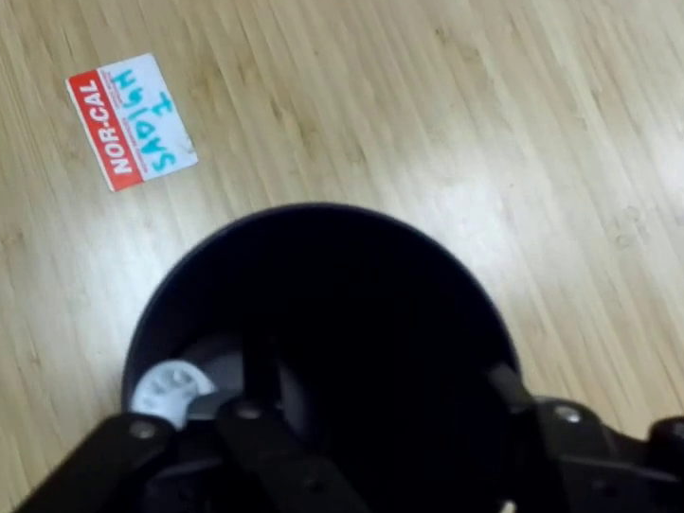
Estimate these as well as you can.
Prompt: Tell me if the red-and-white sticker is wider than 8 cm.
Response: no

